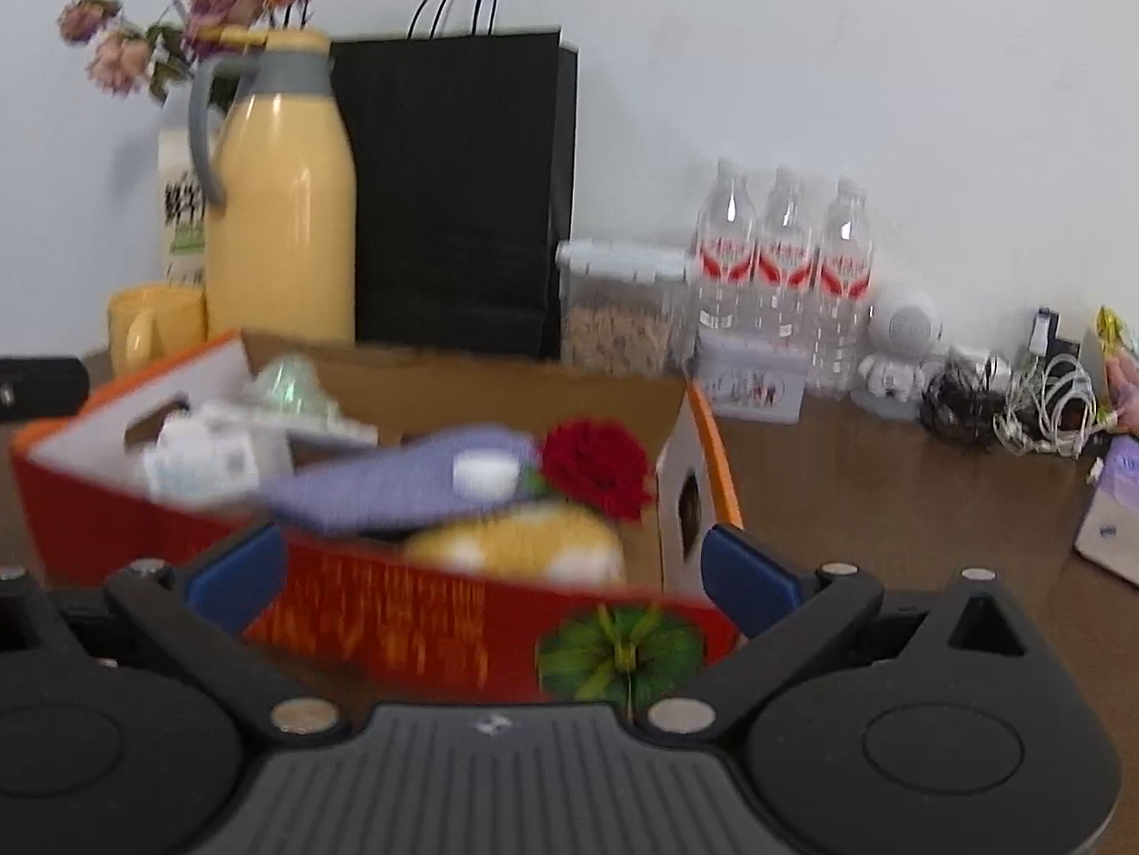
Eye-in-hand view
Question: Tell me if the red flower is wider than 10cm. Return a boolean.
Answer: false

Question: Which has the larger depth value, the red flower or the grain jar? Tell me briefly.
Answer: The grain jar lies farther out.

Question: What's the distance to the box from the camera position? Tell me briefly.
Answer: 22.1cm or so.

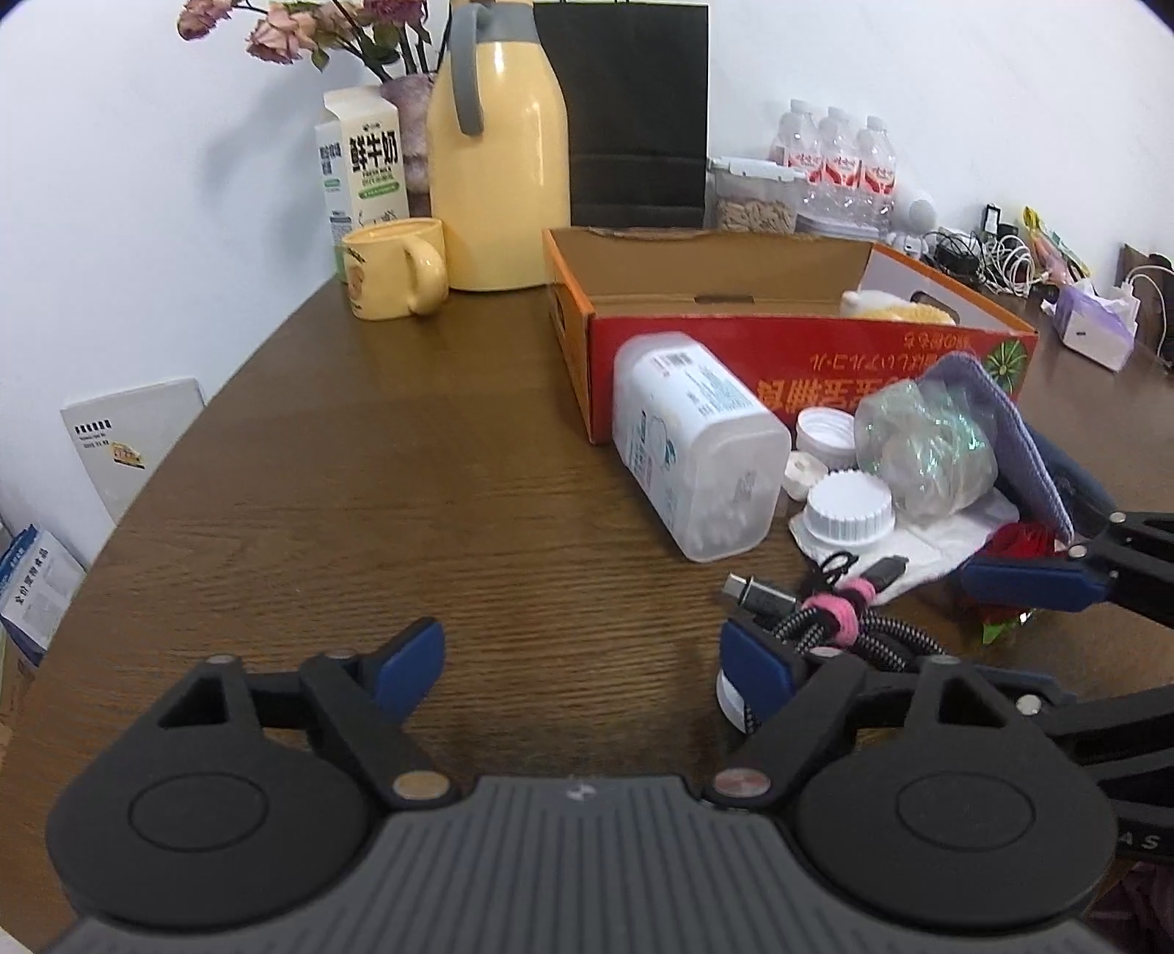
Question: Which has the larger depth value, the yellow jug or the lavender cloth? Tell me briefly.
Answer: The yellow jug lies farther out.

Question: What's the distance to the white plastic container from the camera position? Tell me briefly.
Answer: 18.5cm or so.

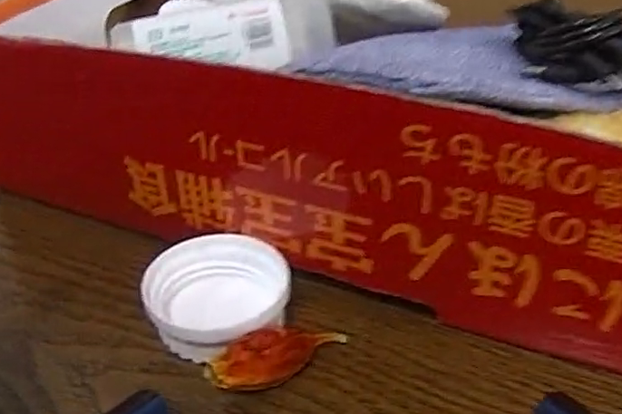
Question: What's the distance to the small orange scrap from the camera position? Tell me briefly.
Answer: 17.1cm or so.

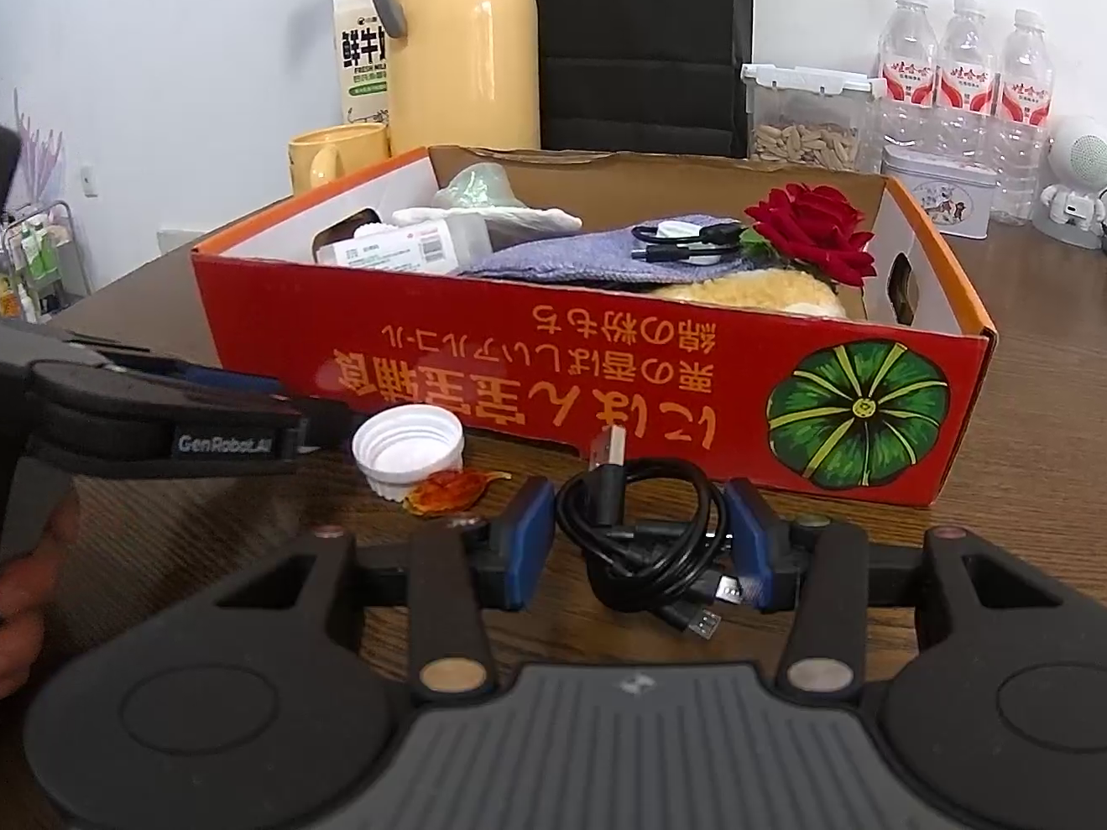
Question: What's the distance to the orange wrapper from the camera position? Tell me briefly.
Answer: 20.1cm or so.

